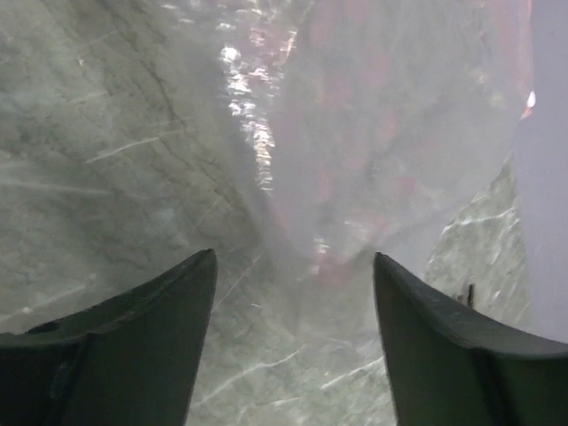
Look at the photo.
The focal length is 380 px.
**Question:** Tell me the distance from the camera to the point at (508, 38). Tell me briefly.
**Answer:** It's about 0.351 m away.

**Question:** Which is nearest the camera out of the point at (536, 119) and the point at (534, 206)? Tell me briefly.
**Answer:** The point at (536, 119) is the nearer one.

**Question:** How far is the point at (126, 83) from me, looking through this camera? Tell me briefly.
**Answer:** It's 0.161 m away.

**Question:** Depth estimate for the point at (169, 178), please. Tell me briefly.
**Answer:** Roughly 0.179 m from the viewpoint.

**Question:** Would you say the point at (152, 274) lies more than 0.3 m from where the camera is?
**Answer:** No

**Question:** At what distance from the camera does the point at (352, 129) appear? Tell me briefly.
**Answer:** The point at (352, 129) sits about 0.250 m away.

